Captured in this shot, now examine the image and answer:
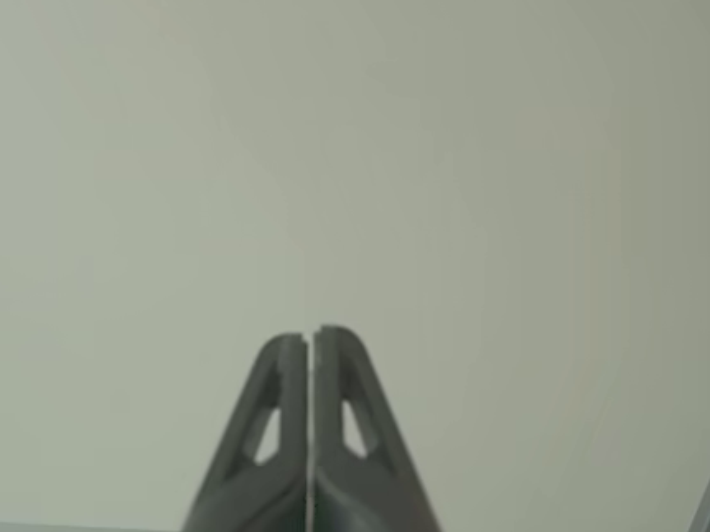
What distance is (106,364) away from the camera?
0.873 meters

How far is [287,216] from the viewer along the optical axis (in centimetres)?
78.7

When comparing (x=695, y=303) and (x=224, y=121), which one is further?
(x=695, y=303)

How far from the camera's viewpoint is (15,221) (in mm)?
782

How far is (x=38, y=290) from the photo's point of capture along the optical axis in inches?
32.38

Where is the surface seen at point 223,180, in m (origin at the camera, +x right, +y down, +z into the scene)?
(-0.126, -0.082, 0.765)

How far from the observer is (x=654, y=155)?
2.503 ft

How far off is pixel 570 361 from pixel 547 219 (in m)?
0.178

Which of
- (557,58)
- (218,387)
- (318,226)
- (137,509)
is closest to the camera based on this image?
(557,58)

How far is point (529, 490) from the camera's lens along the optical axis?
0.977 m

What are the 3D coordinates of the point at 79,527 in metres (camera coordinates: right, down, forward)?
(-0.350, 0.333, 0.999)

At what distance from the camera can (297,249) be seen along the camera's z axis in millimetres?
804

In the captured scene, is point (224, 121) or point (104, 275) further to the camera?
point (104, 275)

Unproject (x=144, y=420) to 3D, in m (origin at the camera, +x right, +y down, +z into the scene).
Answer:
(-0.243, 0.178, 0.913)

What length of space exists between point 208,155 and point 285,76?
0.106 m

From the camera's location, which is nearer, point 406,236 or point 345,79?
point 345,79

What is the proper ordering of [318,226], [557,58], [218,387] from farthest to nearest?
[218,387] → [318,226] → [557,58]

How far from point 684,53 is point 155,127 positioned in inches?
18.55

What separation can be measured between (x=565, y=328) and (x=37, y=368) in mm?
574

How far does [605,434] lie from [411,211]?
367 mm

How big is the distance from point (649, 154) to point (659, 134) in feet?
0.065

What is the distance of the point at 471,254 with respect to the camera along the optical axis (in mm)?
812

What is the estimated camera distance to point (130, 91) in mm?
720
